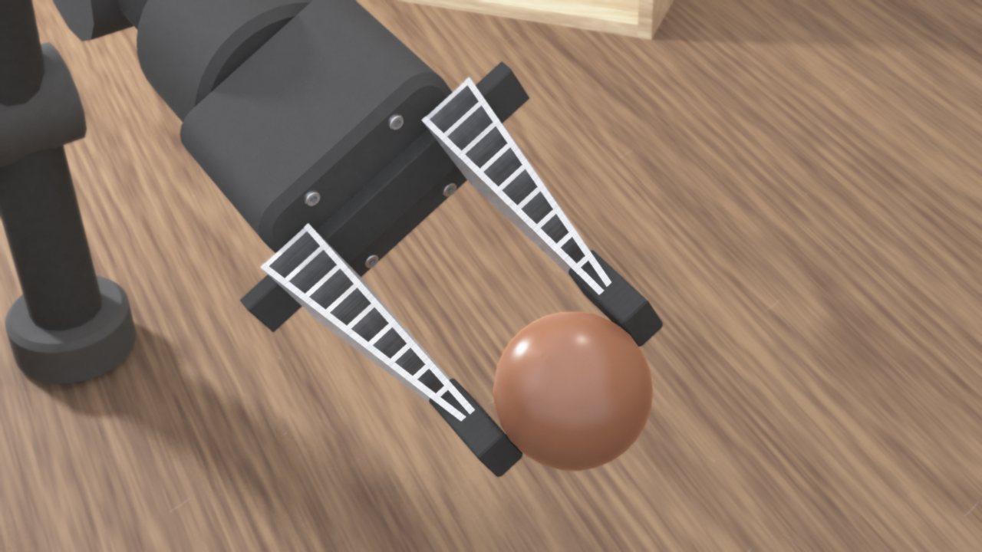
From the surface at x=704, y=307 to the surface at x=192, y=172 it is 41.8 centimeters.
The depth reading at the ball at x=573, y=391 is 37.4 centimeters.
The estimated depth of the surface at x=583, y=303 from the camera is 100.9 centimeters.
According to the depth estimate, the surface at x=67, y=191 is 90.1 centimeters from the camera.
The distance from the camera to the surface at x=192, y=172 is 114.7 centimeters.
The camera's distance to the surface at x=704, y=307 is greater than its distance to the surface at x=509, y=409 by 61.9 centimeters.
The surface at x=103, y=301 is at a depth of 96.9 centimeters.
